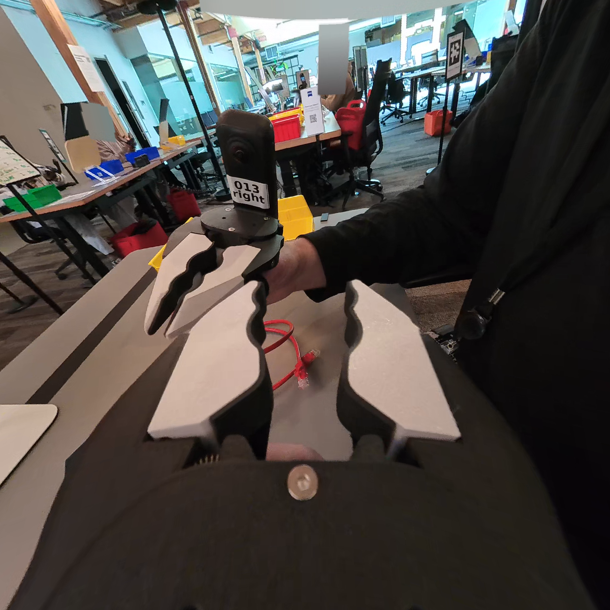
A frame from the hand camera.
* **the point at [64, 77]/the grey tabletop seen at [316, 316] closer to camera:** grey tabletop seen at [316, 316]
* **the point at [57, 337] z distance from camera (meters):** 0.530
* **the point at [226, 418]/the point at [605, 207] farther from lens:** point at [605, 207]
